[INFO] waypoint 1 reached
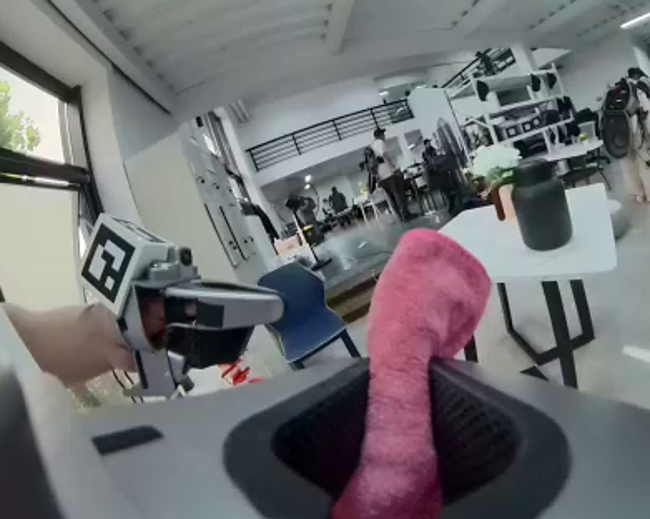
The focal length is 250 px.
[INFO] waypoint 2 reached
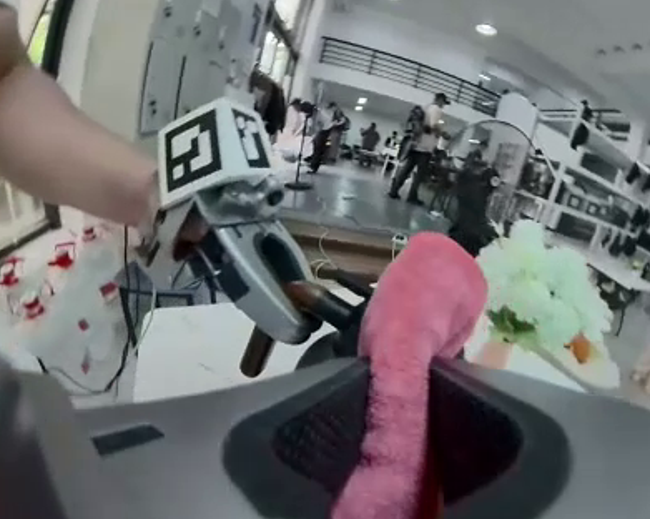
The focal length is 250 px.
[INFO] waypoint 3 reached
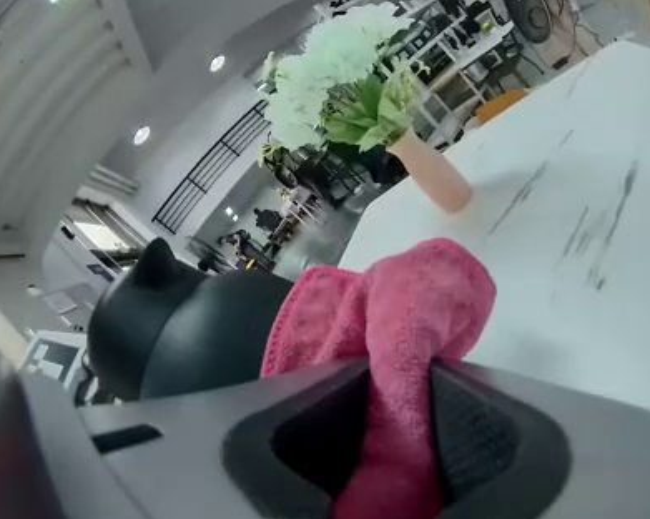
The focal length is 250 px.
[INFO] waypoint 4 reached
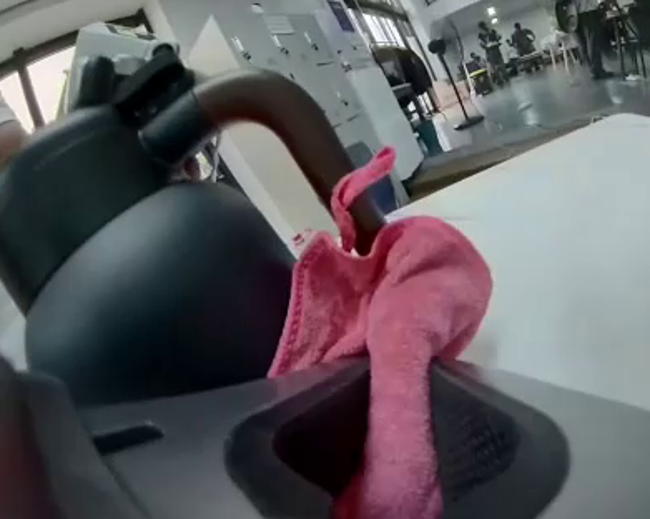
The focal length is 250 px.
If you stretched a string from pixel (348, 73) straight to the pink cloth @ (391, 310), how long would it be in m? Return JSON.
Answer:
{"answer_m": 2.18}
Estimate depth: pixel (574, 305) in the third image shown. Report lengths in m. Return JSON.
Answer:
{"answer_m": 0.12}
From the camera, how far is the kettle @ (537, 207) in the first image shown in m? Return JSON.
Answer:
{"answer_m": 0.42}
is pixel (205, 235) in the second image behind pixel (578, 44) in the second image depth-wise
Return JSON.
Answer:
{"answer": false}
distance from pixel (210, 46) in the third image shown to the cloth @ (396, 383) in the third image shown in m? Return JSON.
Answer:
{"answer_m": 3.24}
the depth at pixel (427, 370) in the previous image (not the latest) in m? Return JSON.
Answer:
{"answer_m": 0.09}
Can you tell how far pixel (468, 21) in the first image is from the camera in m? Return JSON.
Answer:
{"answer_m": 2.13}
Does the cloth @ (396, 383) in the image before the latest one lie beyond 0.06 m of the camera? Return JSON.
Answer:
{"answer": true}
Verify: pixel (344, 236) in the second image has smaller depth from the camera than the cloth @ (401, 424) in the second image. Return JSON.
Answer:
{"answer": false}
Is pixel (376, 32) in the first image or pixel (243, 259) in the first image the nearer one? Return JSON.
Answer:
{"answer": "pixel (243, 259) in the first image"}
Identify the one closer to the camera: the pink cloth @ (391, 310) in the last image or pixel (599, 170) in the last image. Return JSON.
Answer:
{"answer": "pink cloth @ (391, 310) in the last image"}
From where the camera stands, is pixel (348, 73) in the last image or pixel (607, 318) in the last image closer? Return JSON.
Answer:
{"answer": "pixel (607, 318) in the last image"}
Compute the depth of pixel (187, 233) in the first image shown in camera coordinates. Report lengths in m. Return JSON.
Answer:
{"answer_m": 1.56}
